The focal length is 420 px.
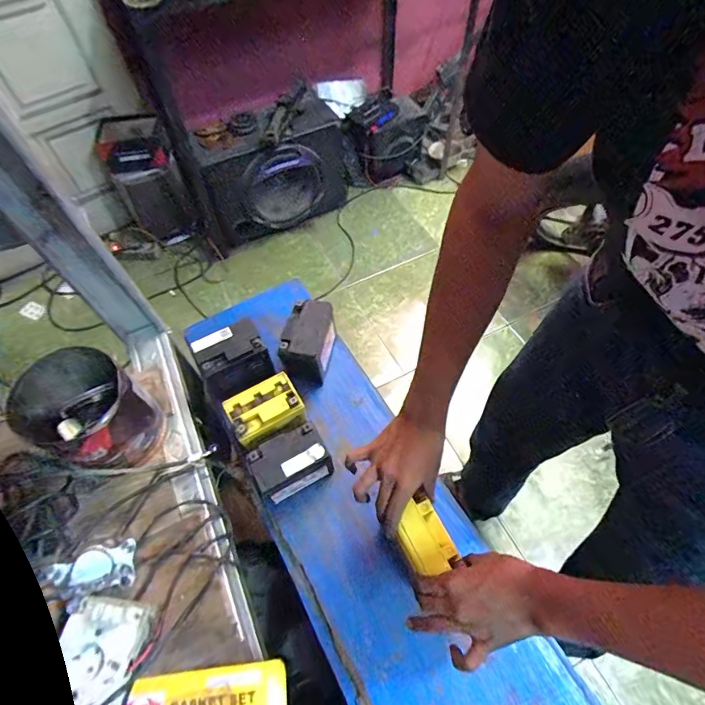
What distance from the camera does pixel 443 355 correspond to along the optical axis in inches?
18.40

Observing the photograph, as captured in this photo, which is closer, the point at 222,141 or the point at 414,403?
the point at 414,403

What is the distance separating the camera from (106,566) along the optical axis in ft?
1.743

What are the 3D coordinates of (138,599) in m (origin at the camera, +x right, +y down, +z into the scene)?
(-0.286, 0.330, 0.563)

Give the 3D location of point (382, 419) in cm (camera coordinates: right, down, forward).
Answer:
(5.2, 11.7, 73.1)

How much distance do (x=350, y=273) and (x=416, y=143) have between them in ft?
1.951

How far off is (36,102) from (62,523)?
4.038 feet

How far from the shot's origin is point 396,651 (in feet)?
1.847

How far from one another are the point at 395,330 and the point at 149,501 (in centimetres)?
91.3

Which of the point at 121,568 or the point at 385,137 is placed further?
the point at 385,137

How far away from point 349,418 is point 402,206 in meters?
1.126

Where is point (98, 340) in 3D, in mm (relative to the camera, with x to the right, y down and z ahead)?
(-836, -38, 1385)

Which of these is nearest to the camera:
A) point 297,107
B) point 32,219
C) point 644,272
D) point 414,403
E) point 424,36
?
point 644,272

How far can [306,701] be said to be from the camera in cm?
74.3

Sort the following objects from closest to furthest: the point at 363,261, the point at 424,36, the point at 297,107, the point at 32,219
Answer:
1. the point at 32,219
2. the point at 297,107
3. the point at 363,261
4. the point at 424,36

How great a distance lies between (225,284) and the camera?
1490 millimetres

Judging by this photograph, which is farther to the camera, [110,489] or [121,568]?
[110,489]

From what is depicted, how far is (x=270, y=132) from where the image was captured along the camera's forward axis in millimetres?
1265

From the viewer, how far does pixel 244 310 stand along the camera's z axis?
83.1cm

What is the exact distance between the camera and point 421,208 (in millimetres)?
1595

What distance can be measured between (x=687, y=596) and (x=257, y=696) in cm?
46.5

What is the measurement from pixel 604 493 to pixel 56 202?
4.241 ft

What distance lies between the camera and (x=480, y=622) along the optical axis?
1.374 ft
